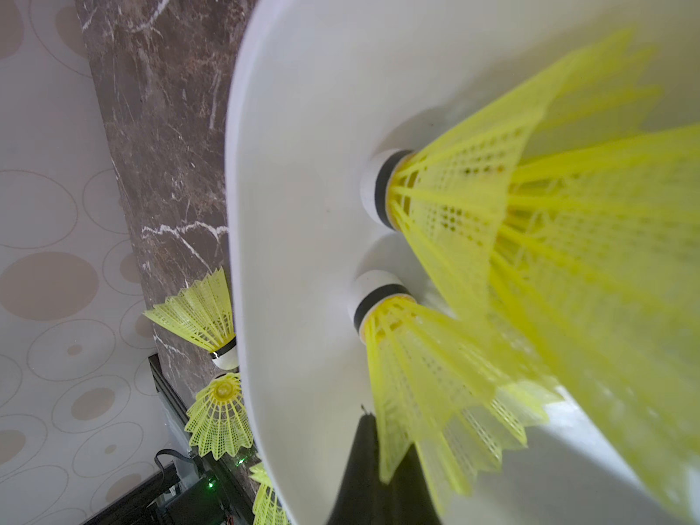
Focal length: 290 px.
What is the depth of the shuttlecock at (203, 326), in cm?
23.7
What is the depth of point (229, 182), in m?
0.079
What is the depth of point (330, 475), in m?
0.123
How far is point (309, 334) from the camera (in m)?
0.117
